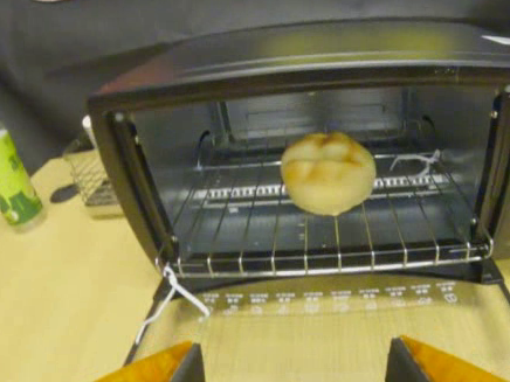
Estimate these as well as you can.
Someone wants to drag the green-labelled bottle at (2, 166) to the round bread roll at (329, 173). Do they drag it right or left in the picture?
right

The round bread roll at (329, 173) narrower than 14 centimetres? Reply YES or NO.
YES

